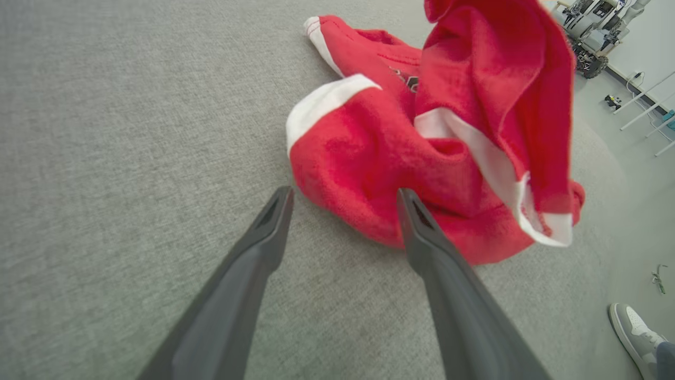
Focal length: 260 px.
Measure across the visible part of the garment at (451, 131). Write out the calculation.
True span ≈ 10.3 cm
Opposite edges: (288, 144), (570, 123)
Span in pixels = √((570 - 288)² + (144 - 123)²) = 283 px
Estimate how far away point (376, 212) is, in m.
0.10
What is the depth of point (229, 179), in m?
0.12
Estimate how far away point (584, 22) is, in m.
1.86
